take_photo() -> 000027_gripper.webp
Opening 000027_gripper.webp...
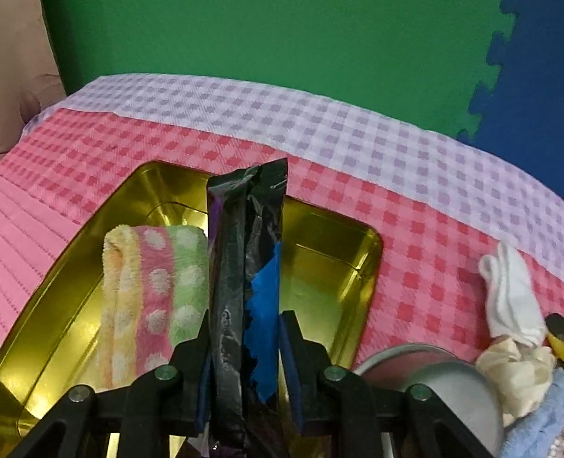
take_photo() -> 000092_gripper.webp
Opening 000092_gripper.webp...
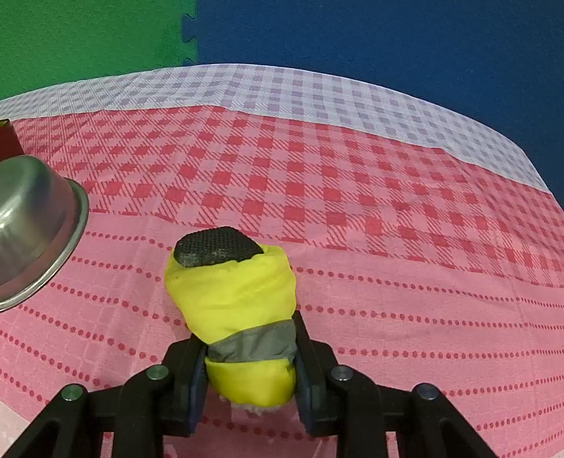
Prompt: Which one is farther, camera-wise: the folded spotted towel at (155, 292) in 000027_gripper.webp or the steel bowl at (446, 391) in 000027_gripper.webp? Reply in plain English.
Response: Ranking the folded spotted towel at (155, 292) in 000027_gripper.webp and the steel bowl at (446, 391) in 000027_gripper.webp by depth, the farther comes out as the folded spotted towel.

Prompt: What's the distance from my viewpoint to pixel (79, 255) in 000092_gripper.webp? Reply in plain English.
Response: In camera coordinates, pixel (79, 255) in 000092_gripper.webp has a depth of 137 mm.

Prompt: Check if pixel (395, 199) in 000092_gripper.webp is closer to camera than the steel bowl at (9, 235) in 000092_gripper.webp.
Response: no

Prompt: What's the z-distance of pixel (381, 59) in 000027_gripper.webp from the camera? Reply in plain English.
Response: The z-distance from the camera to pixel (381, 59) in 000027_gripper.webp is 296 mm.

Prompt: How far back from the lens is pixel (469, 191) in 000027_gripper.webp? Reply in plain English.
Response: Pixel (469, 191) in 000027_gripper.webp lies at roughly 265 mm from the camera.

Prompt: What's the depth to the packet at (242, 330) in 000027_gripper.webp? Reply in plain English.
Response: The packet at (242, 330) in 000027_gripper.webp has a depth from the camera of 90 mm.

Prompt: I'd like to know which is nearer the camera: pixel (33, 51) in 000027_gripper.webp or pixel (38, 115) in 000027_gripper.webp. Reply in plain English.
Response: When pixel (33, 51) in 000027_gripper.webp and pixel (38, 115) in 000027_gripper.webp are compared by distance to the camera, the closer is pixel (33, 51) in 000027_gripper.webp.

